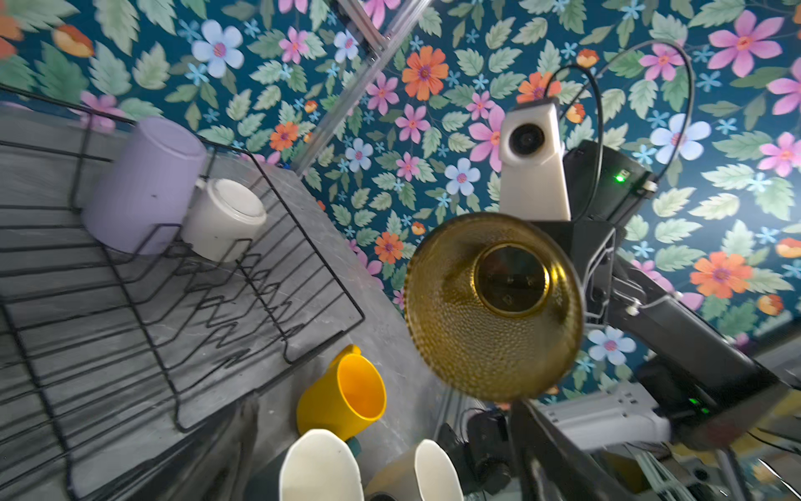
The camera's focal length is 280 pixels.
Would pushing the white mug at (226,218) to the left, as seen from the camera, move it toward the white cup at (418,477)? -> no
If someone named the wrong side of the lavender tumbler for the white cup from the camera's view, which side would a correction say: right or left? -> right
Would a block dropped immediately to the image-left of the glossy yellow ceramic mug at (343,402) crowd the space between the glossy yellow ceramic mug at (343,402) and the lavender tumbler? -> yes
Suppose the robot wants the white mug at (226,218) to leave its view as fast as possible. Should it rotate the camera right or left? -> right
